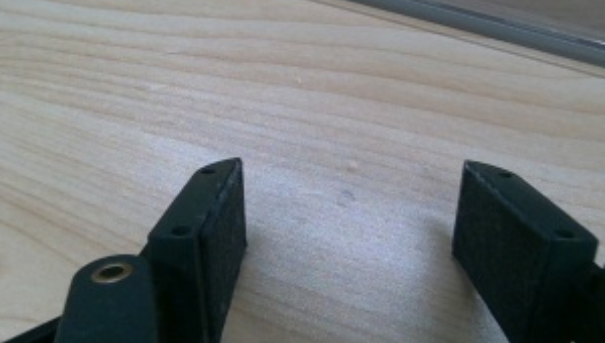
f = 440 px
Judging from the image, how far is the point at (x=73, y=166) from the point at (x=178, y=146) (centimetres)? Answer in JSON.
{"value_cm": 2.8}
the depth at the point at (x=178, y=146) (centimetres)? Answer in JSON.
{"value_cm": 12.3}
What depth does the camera see the point at (x=307, y=222) at (centimetres)? Answer in JSON.
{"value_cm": 11.0}
Give me the range from the camera to the point at (x=73, y=166). Report lengths in centimetres. Answer in JSON.
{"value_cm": 12.0}
In three-dimensional space, how far apart are the point at (x=210, y=307) and the point at (x=218, y=182) (centimetres)? Answer in JSON.
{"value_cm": 2.4}
Hey, which is nearer the camera, the point at (x=339, y=196) or the point at (x=224, y=212)? Answer in JSON.
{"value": "point at (x=224, y=212)"}
